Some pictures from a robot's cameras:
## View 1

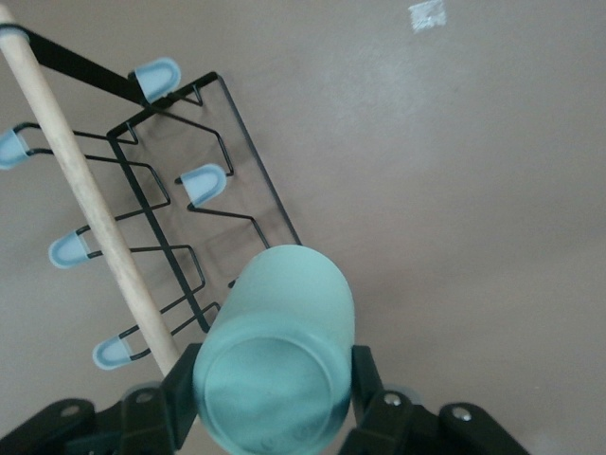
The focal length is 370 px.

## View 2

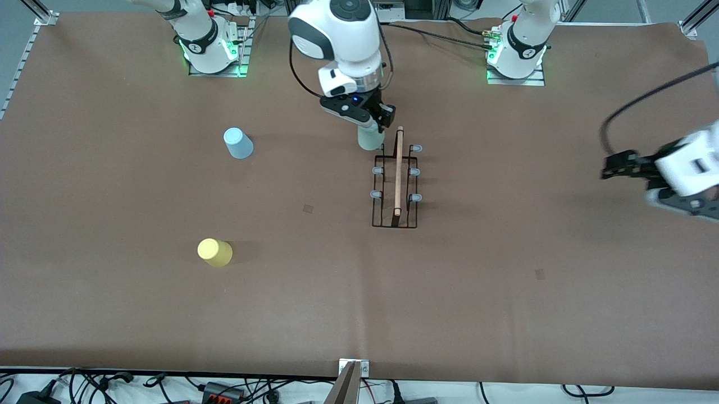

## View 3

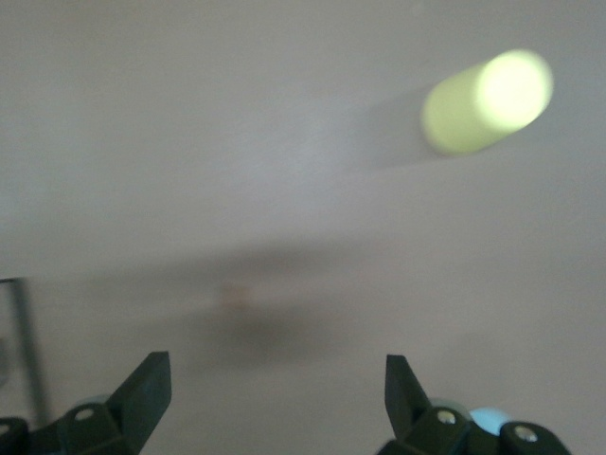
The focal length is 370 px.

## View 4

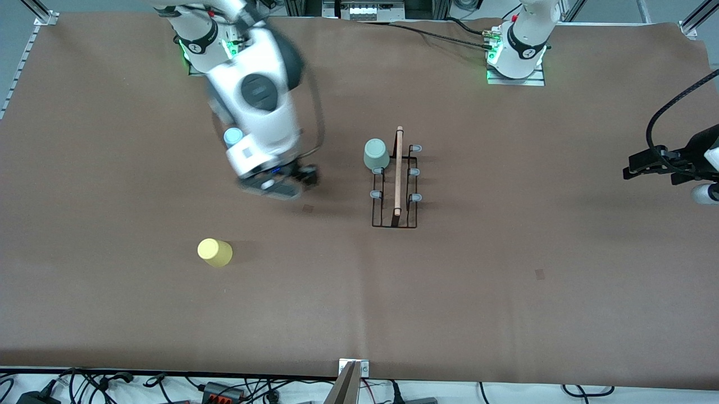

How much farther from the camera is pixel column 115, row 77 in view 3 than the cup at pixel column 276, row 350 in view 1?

8.2 inches

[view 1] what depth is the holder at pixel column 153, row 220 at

14.2 inches

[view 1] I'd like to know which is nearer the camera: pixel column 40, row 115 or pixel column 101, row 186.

pixel column 40, row 115

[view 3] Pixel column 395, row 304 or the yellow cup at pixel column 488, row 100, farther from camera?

pixel column 395, row 304

